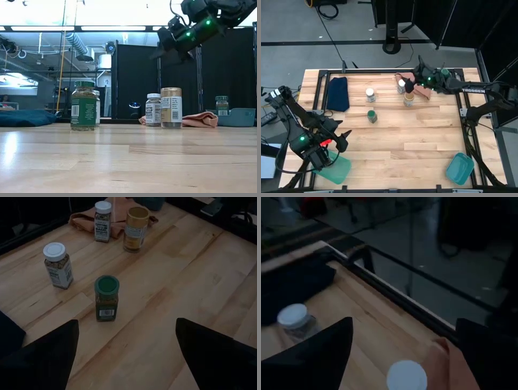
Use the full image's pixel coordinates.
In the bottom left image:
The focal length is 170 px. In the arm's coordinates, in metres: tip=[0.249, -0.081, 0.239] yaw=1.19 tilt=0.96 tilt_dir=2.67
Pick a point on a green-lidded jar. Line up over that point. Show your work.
Green-lidded jar: pixel (107, 298)
Where the gripper would land: (101, 384)
Offset right in the image ≈ 0.001 m
Offset up in the image ≈ 0.125 m
Image right, in the arm's axes = (cos(yaw), sin(yaw)) = (cos(1.19), sin(1.19)) = (0.372, 0.928)
Image up, in the arm's axes = (-sin(yaw), cos(yaw)) = (-0.928, 0.372)
Move = offset right × image right + offset up × image up = 0.001 × (0.372, 0.928) + 0.125 × (-0.928, 0.372) = (-0.116, 0.047) m
Goal = tip + move = (0.249, -0.081) + (-0.116, 0.047) = (0.133, -0.034) m
Distance to move = √((-0.116)² + 0.047²) = 0.125 m
Already lined up (within 0.02 m)? 0.125 ≥ 0.02, so no
